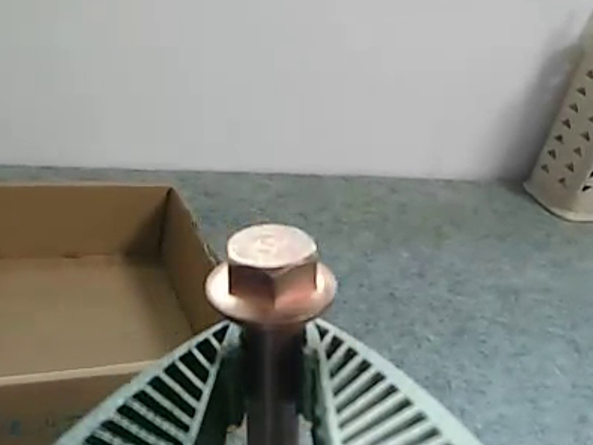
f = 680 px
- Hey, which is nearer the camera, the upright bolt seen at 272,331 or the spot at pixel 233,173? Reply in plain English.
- Comparing the upright bolt seen at 272,331 and the spot at pixel 233,173, the smaller distance from the camera belongs to the upright bolt seen at 272,331.
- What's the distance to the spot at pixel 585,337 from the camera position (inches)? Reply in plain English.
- Relative to the camera, the spot at pixel 585,337 sits at a depth of 19.0 in.
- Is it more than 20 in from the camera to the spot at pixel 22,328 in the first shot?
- no
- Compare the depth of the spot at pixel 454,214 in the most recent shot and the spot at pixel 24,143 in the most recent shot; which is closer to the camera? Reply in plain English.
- Of the spot at pixel 454,214 in the most recent shot and the spot at pixel 24,143 in the most recent shot, the one in front from the camera's view is the spot at pixel 24,143 in the most recent shot.
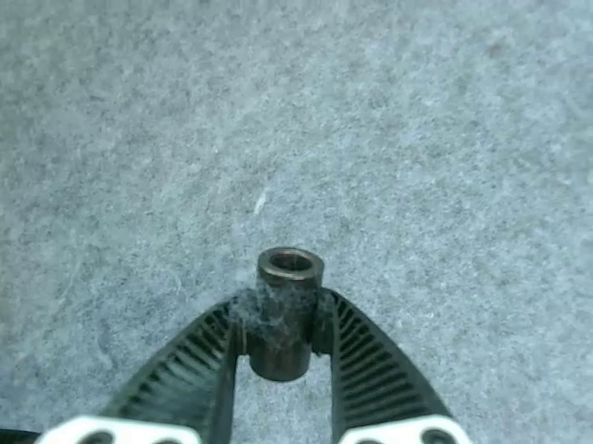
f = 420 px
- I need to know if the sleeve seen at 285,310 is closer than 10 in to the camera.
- yes
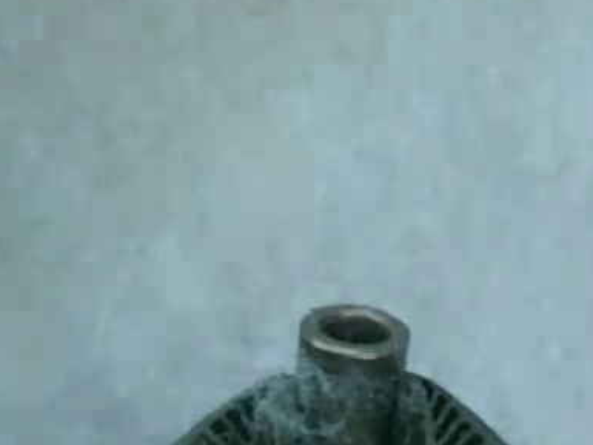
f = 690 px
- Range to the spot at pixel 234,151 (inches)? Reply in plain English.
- The z-distance from the camera to the spot at pixel 234,151 is 9.0 in.
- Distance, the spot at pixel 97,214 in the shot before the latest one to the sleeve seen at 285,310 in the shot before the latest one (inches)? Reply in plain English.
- The distance from the spot at pixel 97,214 in the shot before the latest one to the sleeve seen at 285,310 in the shot before the latest one is 5.6 in.
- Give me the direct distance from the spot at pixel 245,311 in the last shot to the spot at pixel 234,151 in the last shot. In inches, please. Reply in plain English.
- The 3D distance between the spot at pixel 245,311 in the last shot and the spot at pixel 234,151 in the last shot comes to 2.1 in.
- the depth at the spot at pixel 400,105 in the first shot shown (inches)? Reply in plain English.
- The depth of the spot at pixel 400,105 in the first shot shown is 23.1 in.
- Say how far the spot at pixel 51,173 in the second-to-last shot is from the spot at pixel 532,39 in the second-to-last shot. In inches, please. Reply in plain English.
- As the crow flies, the spot at pixel 51,173 in the second-to-last shot to the spot at pixel 532,39 in the second-to-last shot is 9.4 in.
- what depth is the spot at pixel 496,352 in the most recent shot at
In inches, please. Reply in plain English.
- The spot at pixel 496,352 in the most recent shot sits 7.3 in from the camera.
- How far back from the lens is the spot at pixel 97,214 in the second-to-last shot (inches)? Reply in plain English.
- In camera coordinates, the spot at pixel 97,214 in the second-to-last shot has a depth of 8.2 in.
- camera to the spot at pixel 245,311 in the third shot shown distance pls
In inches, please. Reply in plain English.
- The depth of the spot at pixel 245,311 in the third shot shown is 8.4 in.
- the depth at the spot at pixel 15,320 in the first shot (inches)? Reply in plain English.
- The distance from the camera to the spot at pixel 15,320 in the first shot is 13.7 in.
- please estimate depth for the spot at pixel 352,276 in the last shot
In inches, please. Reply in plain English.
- Seen from the camera, the spot at pixel 352,276 in the last shot lies at a depth of 8.1 in.
